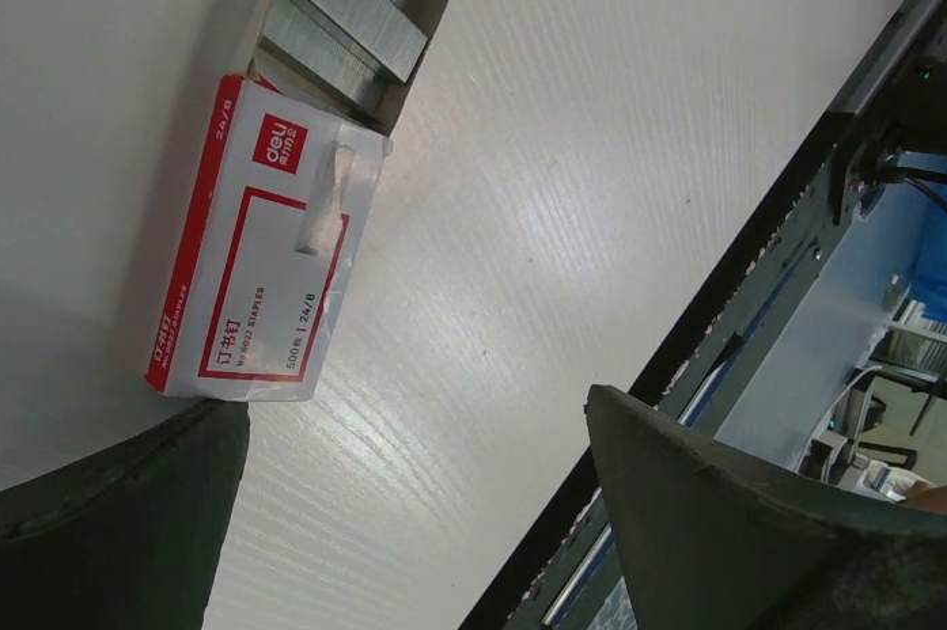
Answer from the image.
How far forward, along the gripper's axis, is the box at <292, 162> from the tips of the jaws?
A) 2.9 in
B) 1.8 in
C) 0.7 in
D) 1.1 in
D)
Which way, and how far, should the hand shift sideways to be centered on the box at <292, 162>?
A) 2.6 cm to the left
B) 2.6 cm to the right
A)
